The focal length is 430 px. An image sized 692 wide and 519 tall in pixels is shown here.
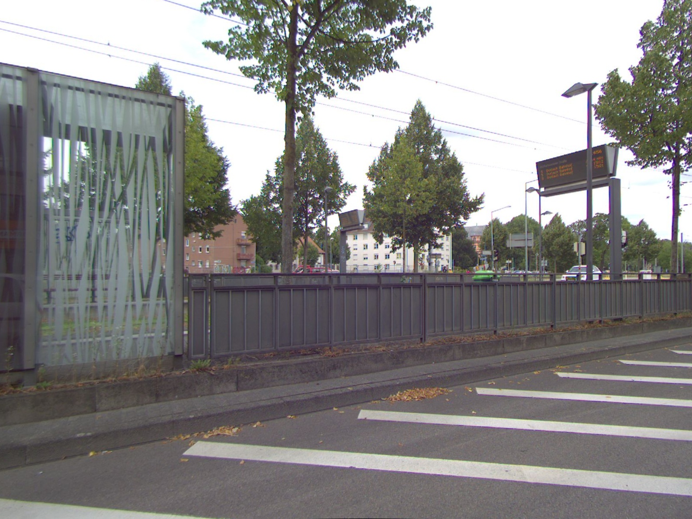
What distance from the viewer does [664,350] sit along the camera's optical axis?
7.00m

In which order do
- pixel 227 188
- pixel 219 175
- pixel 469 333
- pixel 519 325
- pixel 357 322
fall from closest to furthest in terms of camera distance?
pixel 357 322
pixel 469 333
pixel 519 325
pixel 219 175
pixel 227 188

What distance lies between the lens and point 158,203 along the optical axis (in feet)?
14.5

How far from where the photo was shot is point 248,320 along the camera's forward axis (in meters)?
4.76

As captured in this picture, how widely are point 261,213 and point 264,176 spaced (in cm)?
324

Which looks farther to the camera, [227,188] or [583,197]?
[227,188]

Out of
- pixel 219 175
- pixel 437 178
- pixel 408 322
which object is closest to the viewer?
pixel 408 322

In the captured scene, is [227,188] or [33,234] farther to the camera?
[227,188]

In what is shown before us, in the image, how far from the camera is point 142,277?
14.2 ft

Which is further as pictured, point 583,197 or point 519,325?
point 583,197

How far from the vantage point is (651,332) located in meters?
7.92

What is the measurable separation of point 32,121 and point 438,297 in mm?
4898

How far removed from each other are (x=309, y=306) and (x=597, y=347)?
15.9 feet

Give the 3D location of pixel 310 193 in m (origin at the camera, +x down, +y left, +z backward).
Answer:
(-4.39, 2.40, -29.54)

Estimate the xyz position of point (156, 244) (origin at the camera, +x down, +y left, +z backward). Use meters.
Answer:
(-0.14, 1.88, -4.35)

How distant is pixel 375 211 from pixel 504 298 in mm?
26830

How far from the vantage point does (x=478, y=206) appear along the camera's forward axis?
3640 cm

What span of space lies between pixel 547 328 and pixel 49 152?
707cm

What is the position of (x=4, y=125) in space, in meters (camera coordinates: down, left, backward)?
(-1.15, 3.03, -3.95)

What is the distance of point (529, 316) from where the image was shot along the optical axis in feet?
22.7

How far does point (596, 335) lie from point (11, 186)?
28.1ft

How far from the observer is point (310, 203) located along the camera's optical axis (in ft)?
98.6

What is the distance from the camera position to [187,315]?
444 cm
